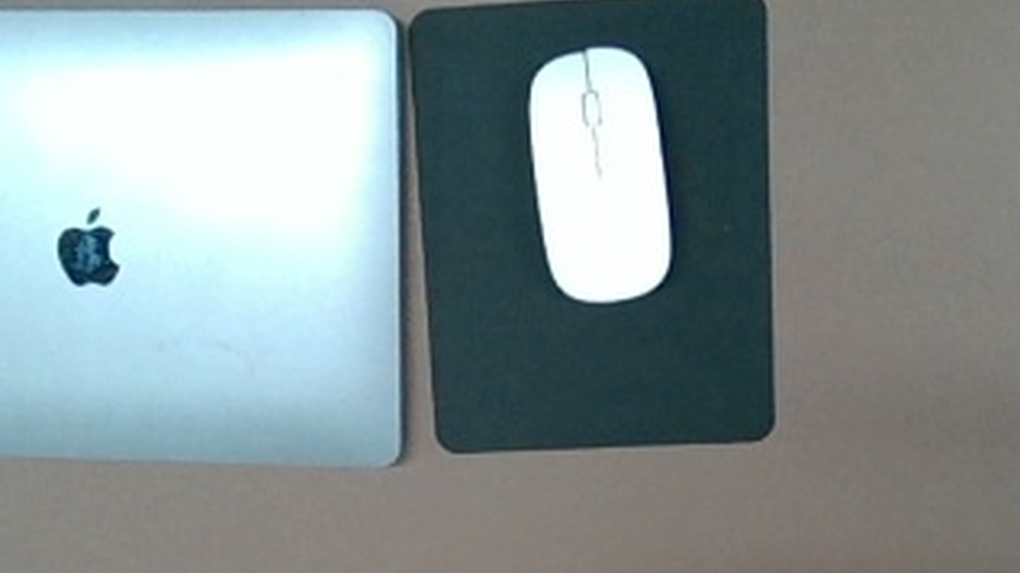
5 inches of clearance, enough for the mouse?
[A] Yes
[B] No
[A]
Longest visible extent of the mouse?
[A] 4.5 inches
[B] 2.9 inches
[A]
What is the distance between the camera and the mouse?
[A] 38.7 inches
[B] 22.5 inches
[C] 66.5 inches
[B]
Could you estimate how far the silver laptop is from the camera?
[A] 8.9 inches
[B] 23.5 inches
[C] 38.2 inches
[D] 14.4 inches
[B]
